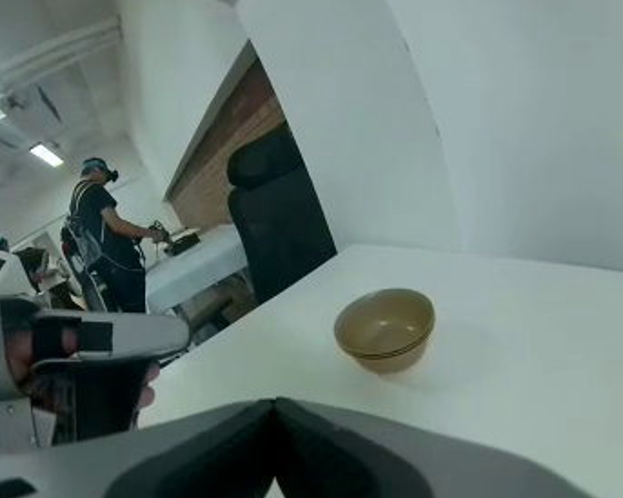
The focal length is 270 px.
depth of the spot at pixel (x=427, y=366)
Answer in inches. around 11.4in
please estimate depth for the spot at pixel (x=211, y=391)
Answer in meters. around 0.363m
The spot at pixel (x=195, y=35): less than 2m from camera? yes
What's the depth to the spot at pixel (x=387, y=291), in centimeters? around 36.2cm
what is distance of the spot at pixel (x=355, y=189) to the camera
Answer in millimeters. around 641mm
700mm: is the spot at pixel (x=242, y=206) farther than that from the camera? yes
